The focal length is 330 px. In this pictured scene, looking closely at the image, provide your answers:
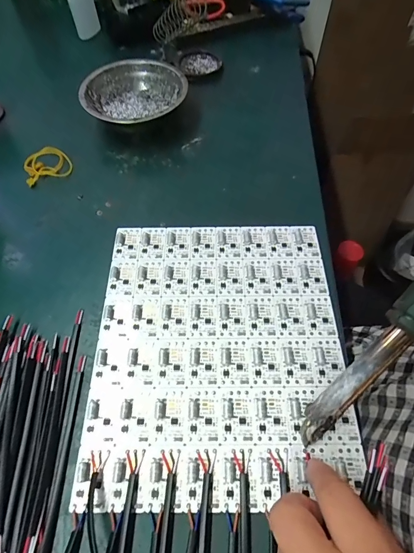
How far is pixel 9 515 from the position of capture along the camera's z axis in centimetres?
21.3

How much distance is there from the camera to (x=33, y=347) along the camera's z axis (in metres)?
0.269

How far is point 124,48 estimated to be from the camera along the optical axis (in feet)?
1.654

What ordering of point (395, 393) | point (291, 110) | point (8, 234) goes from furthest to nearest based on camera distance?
point (291, 110)
point (8, 234)
point (395, 393)

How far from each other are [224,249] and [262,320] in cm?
8.2

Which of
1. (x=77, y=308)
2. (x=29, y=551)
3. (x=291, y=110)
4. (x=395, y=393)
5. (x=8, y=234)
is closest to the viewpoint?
(x=29, y=551)

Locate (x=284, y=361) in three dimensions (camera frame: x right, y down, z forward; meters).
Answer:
(0.064, 0.069, 0.267)

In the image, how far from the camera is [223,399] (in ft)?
0.831

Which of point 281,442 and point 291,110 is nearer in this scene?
point 281,442

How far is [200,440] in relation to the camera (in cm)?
24.0

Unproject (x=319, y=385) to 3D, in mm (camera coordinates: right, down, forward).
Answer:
(89, 86, 258)

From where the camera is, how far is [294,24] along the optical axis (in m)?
0.499

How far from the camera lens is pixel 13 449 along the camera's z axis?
23.1 centimetres

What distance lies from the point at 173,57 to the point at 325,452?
1.758ft

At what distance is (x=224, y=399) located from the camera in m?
0.253

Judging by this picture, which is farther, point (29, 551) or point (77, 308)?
point (77, 308)

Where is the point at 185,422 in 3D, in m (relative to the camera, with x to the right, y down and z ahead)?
(-0.016, 0.110, 0.246)

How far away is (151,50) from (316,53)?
37.0 centimetres

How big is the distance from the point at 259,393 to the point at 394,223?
3.370ft

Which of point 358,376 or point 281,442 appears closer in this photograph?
point 358,376

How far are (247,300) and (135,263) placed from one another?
0.114 m

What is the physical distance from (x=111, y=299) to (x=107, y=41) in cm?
43.0

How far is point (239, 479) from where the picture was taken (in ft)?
0.744
